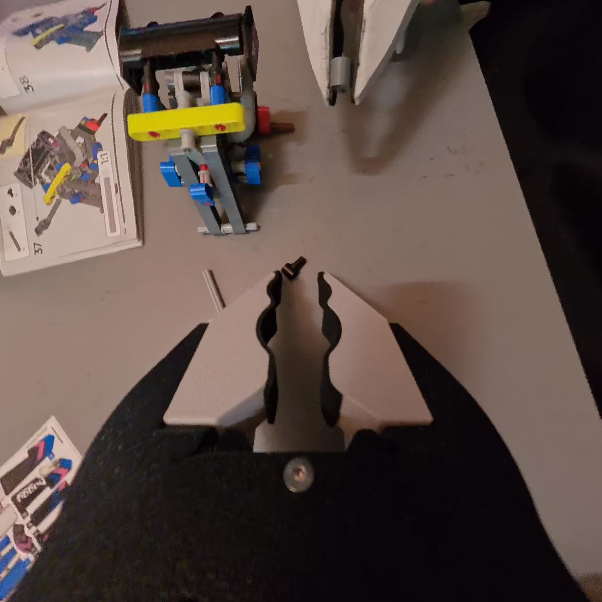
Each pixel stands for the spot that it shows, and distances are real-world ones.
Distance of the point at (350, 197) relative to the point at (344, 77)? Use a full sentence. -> The point at (344, 77) and the point at (350, 197) sit about 7.2 cm from each other.
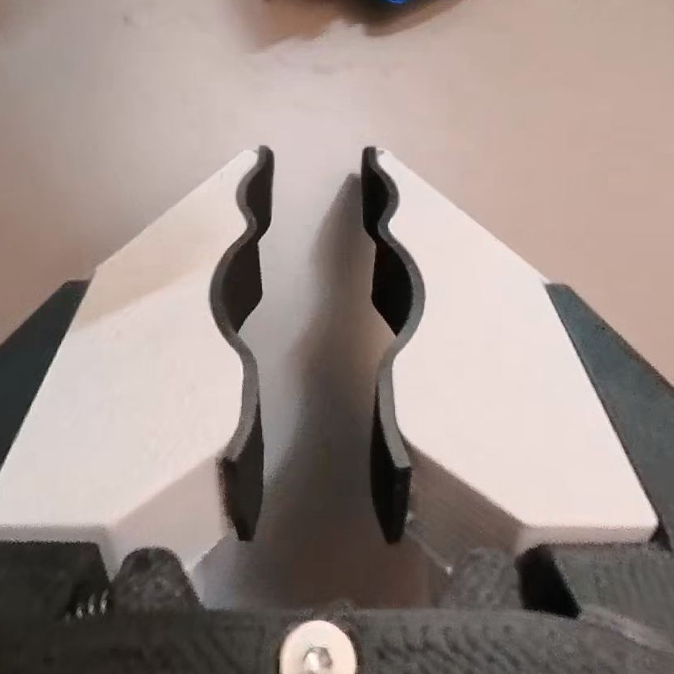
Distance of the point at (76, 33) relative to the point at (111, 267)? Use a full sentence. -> The point at (111, 267) and the point at (76, 33) sit about 8.3 cm from each other.
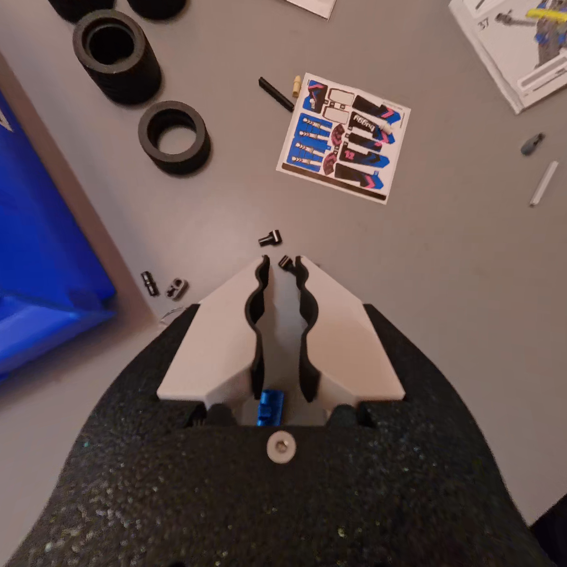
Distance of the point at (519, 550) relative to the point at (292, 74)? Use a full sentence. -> The point at (292, 74) and the point at (519, 550) sit about 24.4 cm from each other.
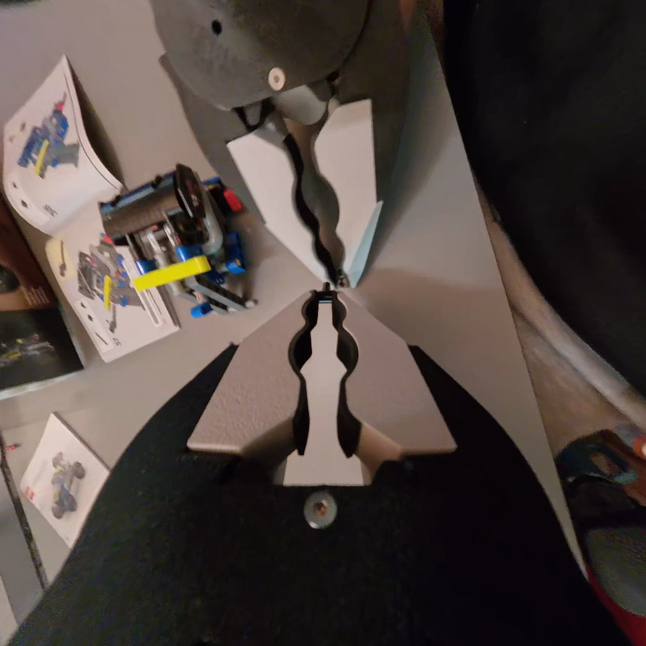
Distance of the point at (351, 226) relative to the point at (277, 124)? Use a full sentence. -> The point at (277, 124) and the point at (351, 226) sit about 5.8 cm from each other.
